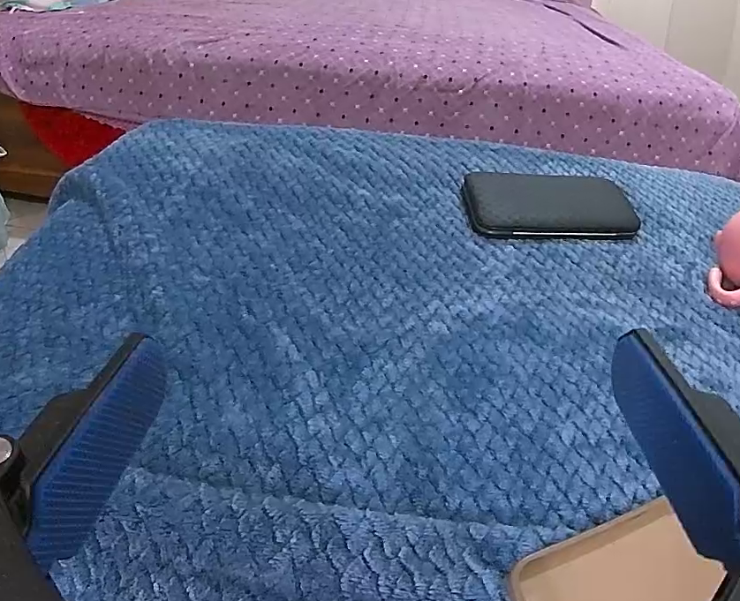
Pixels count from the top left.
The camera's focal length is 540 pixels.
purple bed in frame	Yes
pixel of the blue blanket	<350, 329>
